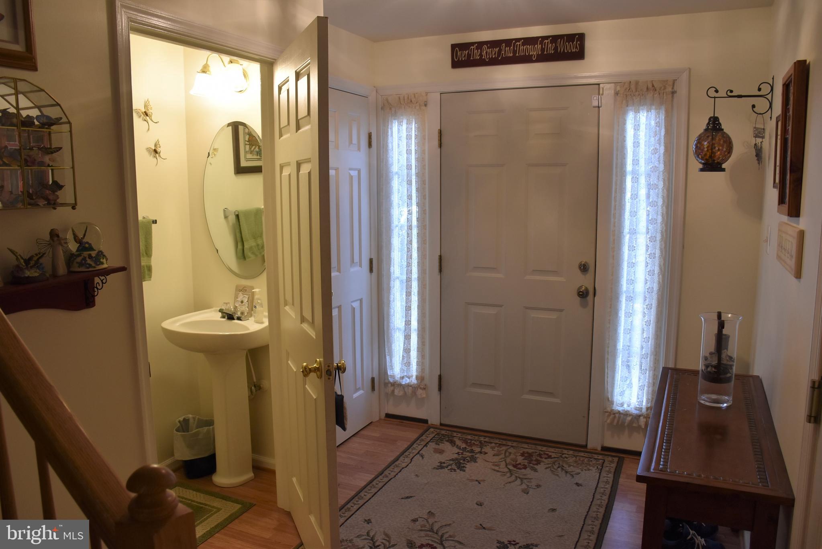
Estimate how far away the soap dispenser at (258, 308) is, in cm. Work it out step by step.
Endpoints: (258, 288), (258, 323)
Physical size ≈ 17.3 cm
Size in the image = 323 − 288 = 35 px
Focal length ≈ 620 px
Depth = focal length × physical size / size in the image = 620 × 17.3 / 35 = 306.5 cm
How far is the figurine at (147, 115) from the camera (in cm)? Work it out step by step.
Endpoints: (134, 108), (150, 130)
Physical size ≈ 13.2 cm
Size in the image = √((150 − 134)² + (130 − 108)²) = 27 px
Depth = focal length × physical size / size in the image = 620 × 13.2 / 27 = 303.1 cm
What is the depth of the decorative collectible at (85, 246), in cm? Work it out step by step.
Endpoints: (88, 222), (88, 271)
Physical size ≈ 14.4 cm
Size in the image = 271 − 222 = 49 px
Depth = focal length × physical size / size in the image = 620 × 14.4 / 49 = 182.2 cm
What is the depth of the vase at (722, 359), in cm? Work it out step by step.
Endpoints: (721, 311), (711, 406)
Physical size ≈ 33.6 cm
Size in the image = √((721 − 711)² + (406 − 311)²) = 96 px
Depth = focal length × physical size / size in the image = 620 × 33.6 / 96 = 217.0 cm
